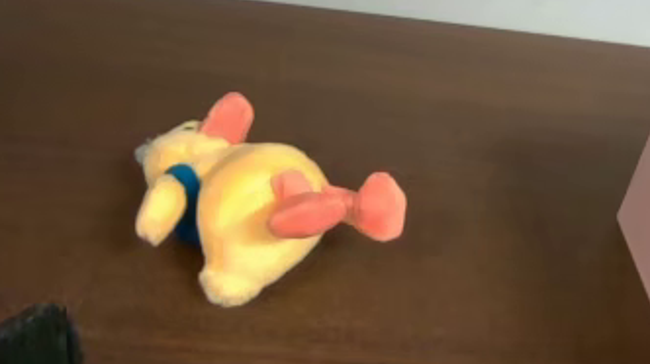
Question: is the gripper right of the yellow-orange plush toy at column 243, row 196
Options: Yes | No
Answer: Yes

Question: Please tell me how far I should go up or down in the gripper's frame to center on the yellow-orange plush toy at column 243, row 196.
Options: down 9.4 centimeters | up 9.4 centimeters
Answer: down 9.4 centimeters

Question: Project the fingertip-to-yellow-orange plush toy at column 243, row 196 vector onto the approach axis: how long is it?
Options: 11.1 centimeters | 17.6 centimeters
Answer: 17.6 centimeters

